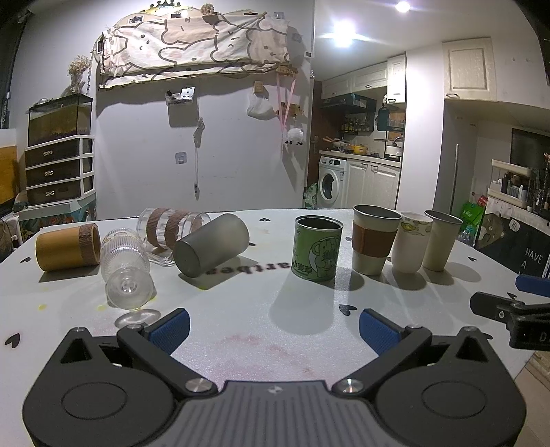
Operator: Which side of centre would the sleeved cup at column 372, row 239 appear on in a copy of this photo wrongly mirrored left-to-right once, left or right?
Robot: left
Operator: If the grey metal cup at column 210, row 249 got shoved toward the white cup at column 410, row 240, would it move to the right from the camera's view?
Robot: yes
